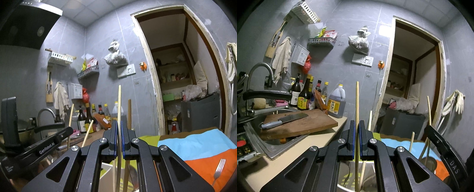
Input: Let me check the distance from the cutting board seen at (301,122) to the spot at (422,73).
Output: around 194.5 centimetres
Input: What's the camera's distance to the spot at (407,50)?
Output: around 168.1 centimetres
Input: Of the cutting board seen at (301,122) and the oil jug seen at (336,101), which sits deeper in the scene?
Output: the oil jug
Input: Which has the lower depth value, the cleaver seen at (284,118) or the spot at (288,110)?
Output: the cleaver seen at (284,118)
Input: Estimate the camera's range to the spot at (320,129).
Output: around 35.4 centimetres
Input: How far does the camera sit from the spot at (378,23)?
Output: around 68.2 centimetres
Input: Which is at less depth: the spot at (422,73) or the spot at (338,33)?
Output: the spot at (338,33)
